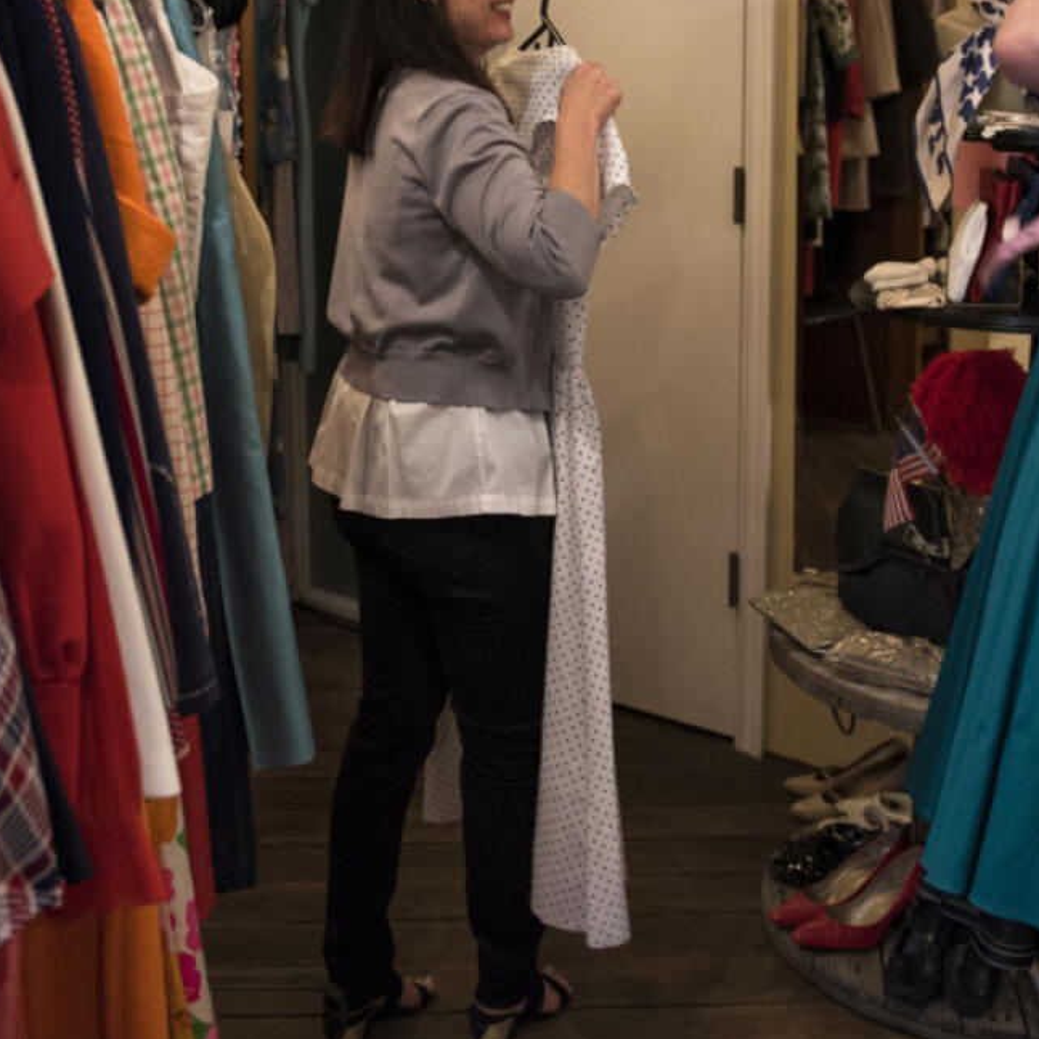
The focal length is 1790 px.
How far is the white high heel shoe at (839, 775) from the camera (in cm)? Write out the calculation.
Opposite edges: (790, 795), (909, 748)
Actual span parallel to the image plane ≈ 21.3 cm
Apparent span = √((909 - 790)² + (795 - 748)²) = 128 px
Depth = focal length · actual span / apparent span = 1790 · 21.3 / 128 = 297.9 cm
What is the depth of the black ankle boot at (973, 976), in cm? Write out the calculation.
Opposite edges: (967, 936), (967, 1017)
Actual span parallel to the image plane ≈ 10.7 cm
Apparent span = 1017 - 936 = 81 px
Depth = focal length · actual span / apparent span = 1790 · 10.7 / 81 = 236.5 cm
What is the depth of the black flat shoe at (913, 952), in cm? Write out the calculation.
Opposite edges: (928, 897), (909, 1006)
Actual span parallel to the image plane ≈ 14.8 cm
Apparent span = √((928 - 909)² + (1006 - 897)²) = 111 px
Depth = focal length · actual span / apparent span = 1790 · 14.8 / 111 = 238.7 cm
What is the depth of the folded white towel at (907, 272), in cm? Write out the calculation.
Opposite edges: (863, 278), (941, 268)
Actual span parallel to the image plane ≈ 10.8 cm
Apparent span = √((941 - 863)² + (278 - 268)²) = 79 px
Depth = focal length · actual span / apparent span = 1790 · 10.8 / 79 = 244.7 cm
